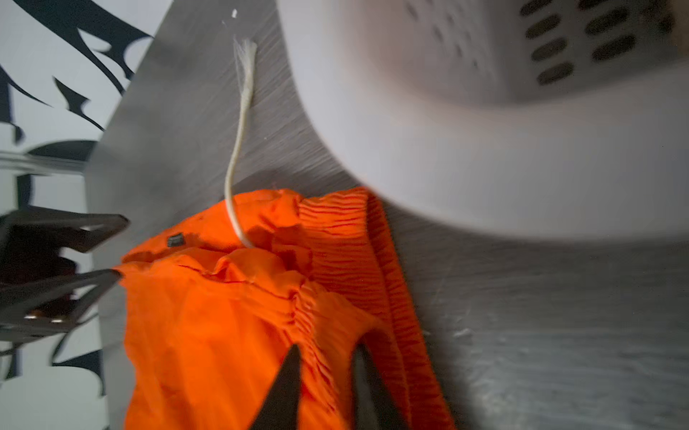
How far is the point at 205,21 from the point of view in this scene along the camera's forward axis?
0.858ft

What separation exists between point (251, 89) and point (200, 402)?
0.309 m

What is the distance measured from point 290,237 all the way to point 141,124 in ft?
1.242

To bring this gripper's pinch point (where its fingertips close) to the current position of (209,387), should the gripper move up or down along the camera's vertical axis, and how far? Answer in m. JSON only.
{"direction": "down", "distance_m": 0.115}

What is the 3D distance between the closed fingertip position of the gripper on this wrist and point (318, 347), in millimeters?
6

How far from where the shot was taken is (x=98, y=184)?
1.843 feet

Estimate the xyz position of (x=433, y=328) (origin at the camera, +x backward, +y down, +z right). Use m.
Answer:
(-0.130, 0.056, 0.056)

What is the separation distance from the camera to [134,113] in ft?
1.336

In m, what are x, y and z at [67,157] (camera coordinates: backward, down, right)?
(-0.648, -0.154, -0.701)

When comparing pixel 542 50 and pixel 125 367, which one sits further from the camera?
pixel 125 367

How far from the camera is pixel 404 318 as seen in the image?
133 mm

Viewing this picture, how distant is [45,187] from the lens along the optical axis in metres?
0.638

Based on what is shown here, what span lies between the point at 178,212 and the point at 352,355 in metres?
0.307

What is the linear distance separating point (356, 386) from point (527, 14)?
157 millimetres

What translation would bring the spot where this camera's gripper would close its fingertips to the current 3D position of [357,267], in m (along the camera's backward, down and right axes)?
(-0.041, -0.024, 0.017)

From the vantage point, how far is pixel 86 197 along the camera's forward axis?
648 millimetres

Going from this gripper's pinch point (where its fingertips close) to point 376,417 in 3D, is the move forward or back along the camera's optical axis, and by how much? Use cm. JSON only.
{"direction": "back", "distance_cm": 3.5}

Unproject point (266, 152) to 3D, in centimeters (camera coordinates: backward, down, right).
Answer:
(-20.8, -5.3, -5.4)

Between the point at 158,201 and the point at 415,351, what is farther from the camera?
the point at 158,201

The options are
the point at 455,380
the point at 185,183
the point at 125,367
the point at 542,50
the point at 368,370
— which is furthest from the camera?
the point at 125,367

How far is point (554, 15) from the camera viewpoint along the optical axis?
98mm

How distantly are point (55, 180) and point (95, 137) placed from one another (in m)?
0.199

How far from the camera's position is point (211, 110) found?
0.852 feet

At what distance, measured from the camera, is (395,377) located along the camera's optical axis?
10.9cm

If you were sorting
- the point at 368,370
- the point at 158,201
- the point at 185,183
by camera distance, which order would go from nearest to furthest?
the point at 368,370, the point at 185,183, the point at 158,201

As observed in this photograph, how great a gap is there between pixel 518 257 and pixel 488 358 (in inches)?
1.88

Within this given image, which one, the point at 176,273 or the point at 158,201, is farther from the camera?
the point at 158,201
